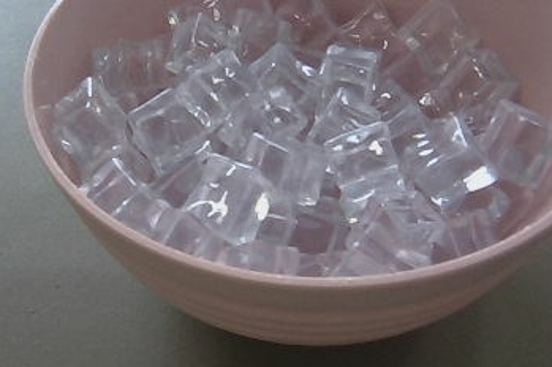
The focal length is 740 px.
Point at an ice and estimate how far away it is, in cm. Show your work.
Position in the image: (522, 143)
Edges: (500, 174), (537, 114)
Size in pixels = √((537 - 500)² + (174 - 114)²) = 70 px
Actual size ≈ 2.6 cm
Depth = focal length · actual size / size in pixels = 740 · 2.6 / 70 = 27.5 cm
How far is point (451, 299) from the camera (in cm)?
21.2
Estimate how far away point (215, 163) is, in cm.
26.2
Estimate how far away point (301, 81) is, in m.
0.299
